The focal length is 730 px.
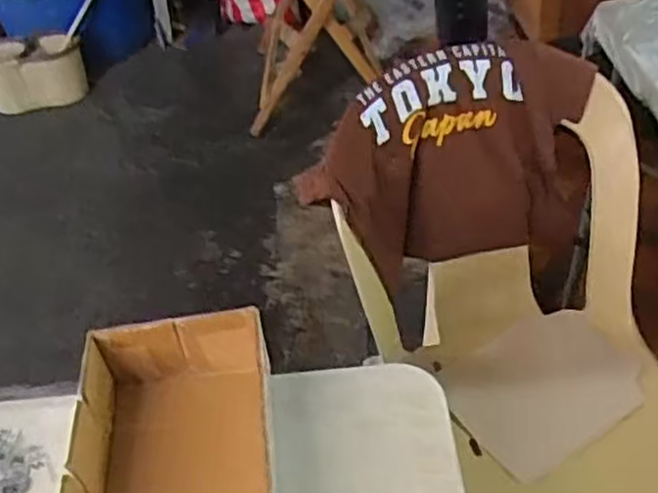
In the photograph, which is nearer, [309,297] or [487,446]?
[487,446]

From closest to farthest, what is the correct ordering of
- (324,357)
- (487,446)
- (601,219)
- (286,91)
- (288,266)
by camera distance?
(487,446) < (601,219) < (324,357) < (288,266) < (286,91)

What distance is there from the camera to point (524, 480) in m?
0.97

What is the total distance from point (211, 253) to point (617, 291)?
1218 mm

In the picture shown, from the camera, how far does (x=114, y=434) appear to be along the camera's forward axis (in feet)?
2.17

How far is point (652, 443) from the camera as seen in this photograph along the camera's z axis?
38.73 inches

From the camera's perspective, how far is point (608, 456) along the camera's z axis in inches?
38.37

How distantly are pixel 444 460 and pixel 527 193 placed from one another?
23.96 inches

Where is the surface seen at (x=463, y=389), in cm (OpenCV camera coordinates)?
(19.6, 20.9, 106.9)

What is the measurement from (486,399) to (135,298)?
3.885 ft

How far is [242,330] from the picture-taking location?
0.67 metres

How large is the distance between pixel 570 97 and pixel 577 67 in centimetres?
4.1

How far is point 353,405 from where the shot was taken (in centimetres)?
66.2

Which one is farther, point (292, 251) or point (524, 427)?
point (292, 251)

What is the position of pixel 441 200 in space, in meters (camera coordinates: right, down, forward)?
(0.171, -0.071, 1.118)

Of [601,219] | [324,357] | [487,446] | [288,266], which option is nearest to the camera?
[487,446]

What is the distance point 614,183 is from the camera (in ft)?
3.56

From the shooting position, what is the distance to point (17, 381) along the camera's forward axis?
1.85 meters

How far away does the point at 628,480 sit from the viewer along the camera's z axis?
3.098 feet

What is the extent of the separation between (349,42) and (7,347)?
4.721 feet

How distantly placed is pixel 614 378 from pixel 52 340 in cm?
140.1

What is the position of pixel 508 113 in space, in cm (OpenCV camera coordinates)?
(25.5, -18.8, 104.5)

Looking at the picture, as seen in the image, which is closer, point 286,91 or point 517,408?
point 517,408
